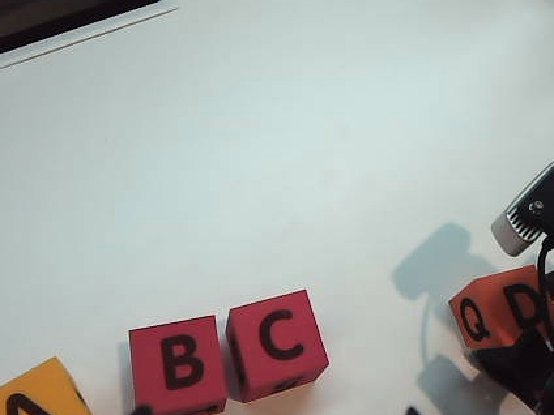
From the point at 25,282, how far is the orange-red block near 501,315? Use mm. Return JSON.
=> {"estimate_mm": 322}
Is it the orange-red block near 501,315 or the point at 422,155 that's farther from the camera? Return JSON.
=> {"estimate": "point at 422,155"}
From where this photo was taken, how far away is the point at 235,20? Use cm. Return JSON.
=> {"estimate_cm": 55.2}
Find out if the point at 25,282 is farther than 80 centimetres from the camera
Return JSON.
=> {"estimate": false}
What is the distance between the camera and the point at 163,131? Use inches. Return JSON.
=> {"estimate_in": 19.2}
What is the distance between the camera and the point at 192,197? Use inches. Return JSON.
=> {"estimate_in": 18.3}
